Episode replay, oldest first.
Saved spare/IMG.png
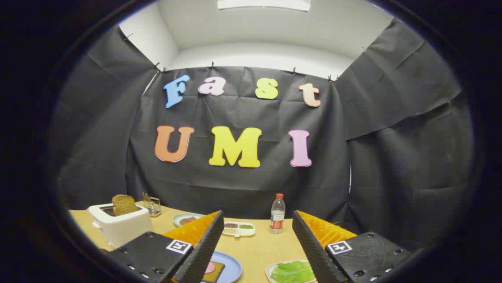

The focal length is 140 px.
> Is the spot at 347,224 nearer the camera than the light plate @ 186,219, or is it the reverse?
light plate @ 186,219
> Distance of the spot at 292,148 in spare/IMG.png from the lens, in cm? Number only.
99.6
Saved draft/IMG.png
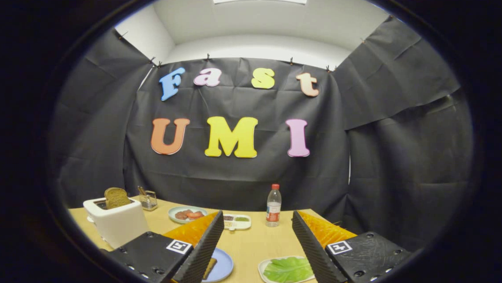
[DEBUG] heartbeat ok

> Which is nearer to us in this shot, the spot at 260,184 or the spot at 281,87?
spot at 260,184
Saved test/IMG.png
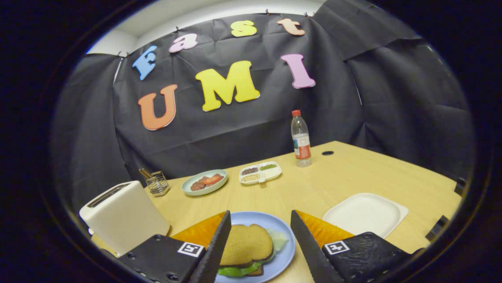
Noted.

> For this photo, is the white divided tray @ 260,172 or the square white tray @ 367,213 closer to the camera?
square white tray
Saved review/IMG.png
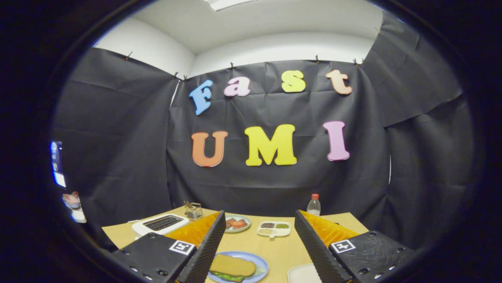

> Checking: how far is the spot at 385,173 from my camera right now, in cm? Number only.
66.8
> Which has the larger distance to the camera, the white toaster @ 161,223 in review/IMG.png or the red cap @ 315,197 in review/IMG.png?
red cap
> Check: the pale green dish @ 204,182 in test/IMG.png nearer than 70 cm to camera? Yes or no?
yes
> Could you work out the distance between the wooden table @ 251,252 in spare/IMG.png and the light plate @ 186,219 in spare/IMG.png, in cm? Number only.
40.7
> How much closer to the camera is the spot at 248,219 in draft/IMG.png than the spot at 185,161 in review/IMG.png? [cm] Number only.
51.3
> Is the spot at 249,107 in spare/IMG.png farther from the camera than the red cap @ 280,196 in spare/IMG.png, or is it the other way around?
spot at 249,107 in spare/IMG.png
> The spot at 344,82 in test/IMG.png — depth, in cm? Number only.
78.3
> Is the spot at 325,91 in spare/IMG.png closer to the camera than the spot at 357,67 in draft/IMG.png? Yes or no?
no
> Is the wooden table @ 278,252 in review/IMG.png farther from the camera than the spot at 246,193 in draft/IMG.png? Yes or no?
no
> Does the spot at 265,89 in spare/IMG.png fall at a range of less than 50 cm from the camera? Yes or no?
no
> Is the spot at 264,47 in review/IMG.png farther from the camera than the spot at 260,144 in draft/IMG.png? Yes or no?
yes
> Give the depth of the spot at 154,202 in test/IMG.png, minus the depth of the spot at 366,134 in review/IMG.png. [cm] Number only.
-36.2
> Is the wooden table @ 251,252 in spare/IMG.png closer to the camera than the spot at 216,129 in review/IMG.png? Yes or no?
yes
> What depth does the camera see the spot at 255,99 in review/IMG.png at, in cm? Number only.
106.8
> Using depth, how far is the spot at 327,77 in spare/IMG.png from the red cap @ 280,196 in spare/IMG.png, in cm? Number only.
149.8
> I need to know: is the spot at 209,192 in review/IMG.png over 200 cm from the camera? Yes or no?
no
